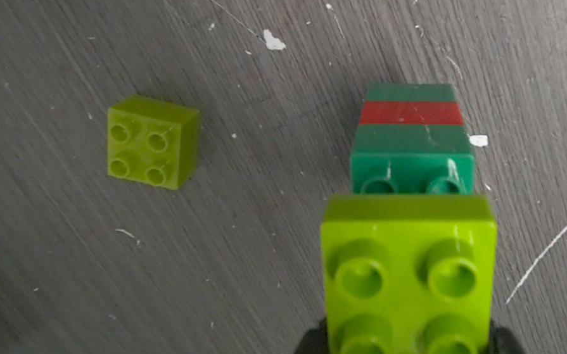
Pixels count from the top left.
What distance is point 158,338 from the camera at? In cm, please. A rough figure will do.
Close to 29 cm.
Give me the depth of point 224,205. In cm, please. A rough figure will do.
I'd estimate 24 cm.
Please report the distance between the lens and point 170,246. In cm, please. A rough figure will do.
Roughly 26 cm from the viewpoint.
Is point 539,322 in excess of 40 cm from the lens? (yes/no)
no
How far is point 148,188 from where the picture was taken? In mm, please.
246 mm from the camera.
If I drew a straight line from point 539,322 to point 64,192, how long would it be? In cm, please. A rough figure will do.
26 cm or so.
